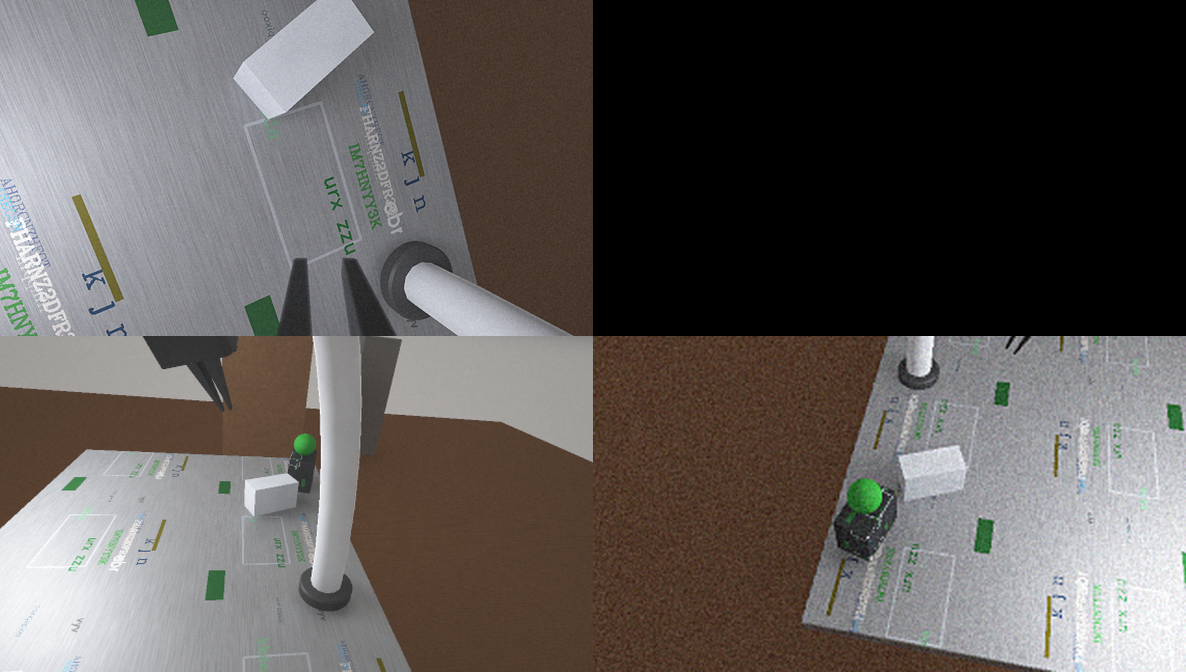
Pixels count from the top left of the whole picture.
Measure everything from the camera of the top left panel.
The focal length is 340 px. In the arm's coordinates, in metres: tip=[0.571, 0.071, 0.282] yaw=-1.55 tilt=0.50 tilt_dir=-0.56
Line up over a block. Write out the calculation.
Block: pixel (302, 54)
Spot straight below the gripper: (231, 184)
Gap right in the image ≈ 0.052 m
Gap up in the image ≈ 0.116 m
Image right, in the arm's axes = (cos(yaw), sin(yaw)) = (cos(-1.55), sin(-1.55)) = (0.021, -1.000)
Image up, in the arm's axes = (-sin(yaw), cos(yaw)) = (1.000, 0.021)
Move = gap right × image right + gap up × image up = 0.052 × (0.021, -1.000) + 0.116 × (1.000, 0.021) = (0.117, -0.050) m
Goal = tip + move = (0.571, 0.071) + (0.117, -0.050) = (0.688, 0.021) m
Length of the move = √(0.117² + (-0.050)²) = 0.127 m
Already lined up (within 0.02 m)? 0.127 ≥ 0.02, so no
